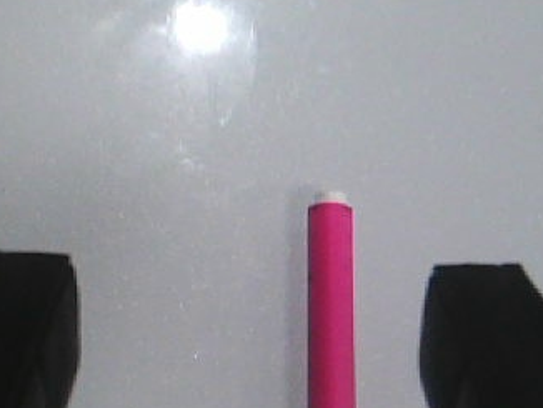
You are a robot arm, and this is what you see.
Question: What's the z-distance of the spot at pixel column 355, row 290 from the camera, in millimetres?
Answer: approx. 289 mm

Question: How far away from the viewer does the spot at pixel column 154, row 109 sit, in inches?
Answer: approx. 12.0 in

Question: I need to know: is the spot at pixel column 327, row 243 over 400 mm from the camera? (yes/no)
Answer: no

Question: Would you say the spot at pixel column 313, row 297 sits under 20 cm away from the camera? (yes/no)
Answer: no

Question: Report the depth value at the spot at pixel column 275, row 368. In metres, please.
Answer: approx. 0.281 m

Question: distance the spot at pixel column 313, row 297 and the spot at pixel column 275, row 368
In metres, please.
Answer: approx. 0.027 m

